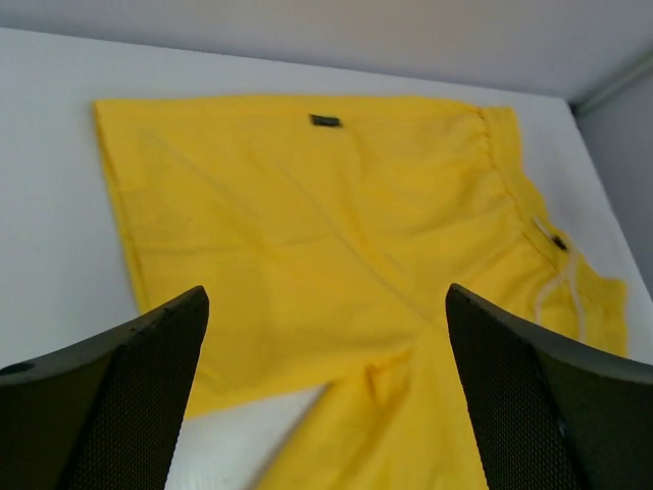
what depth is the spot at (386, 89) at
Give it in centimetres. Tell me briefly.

52.6 centimeters.

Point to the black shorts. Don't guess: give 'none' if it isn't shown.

none

